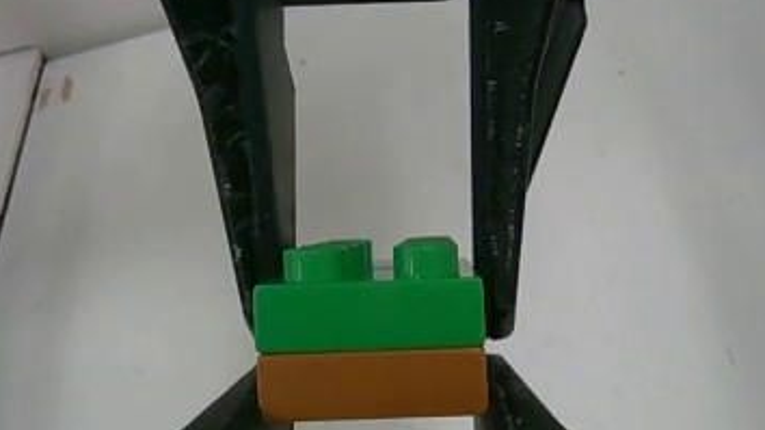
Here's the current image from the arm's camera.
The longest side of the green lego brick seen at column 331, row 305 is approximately 32 mm.
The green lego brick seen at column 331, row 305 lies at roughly 121 mm from the camera.
